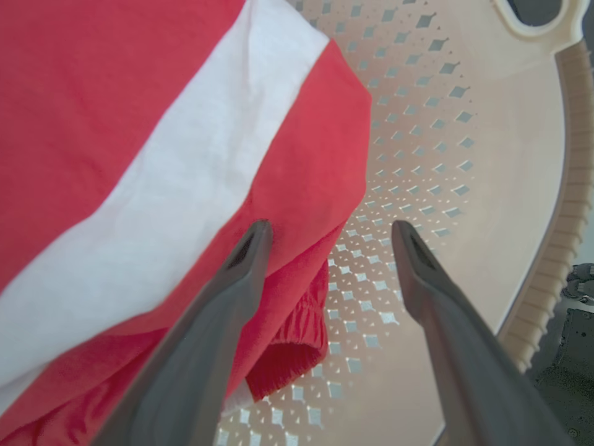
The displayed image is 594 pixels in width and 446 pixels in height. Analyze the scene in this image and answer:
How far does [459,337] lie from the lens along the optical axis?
6.7 centimetres

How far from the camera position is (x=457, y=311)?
7.2cm

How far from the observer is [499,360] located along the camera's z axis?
6.0 cm

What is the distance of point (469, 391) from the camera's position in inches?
2.29

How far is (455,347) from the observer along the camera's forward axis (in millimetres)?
66
